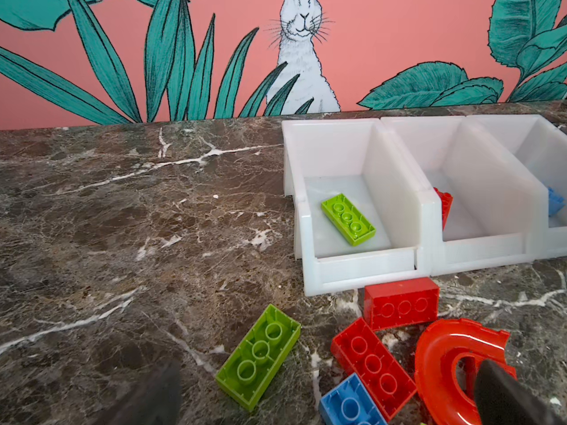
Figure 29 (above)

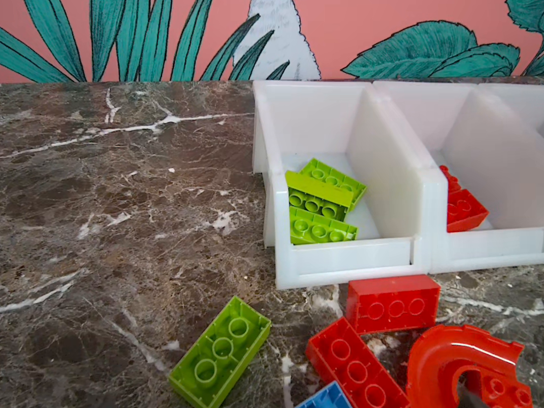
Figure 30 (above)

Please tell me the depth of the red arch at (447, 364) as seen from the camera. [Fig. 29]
8.9 inches

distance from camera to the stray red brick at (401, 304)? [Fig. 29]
9.9 inches

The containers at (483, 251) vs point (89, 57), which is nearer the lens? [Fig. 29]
The containers at (483, 251)

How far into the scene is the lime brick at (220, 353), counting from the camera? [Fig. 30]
8.8 inches

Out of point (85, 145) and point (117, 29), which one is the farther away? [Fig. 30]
Point (117, 29)

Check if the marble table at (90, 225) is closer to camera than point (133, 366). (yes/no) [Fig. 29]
No

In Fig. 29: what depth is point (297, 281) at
11.8 inches

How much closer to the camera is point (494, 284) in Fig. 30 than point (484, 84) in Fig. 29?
11.2 inches

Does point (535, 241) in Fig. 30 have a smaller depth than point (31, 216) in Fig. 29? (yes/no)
Yes

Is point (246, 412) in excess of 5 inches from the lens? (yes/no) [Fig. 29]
Yes

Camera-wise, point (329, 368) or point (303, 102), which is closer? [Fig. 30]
Point (329, 368)

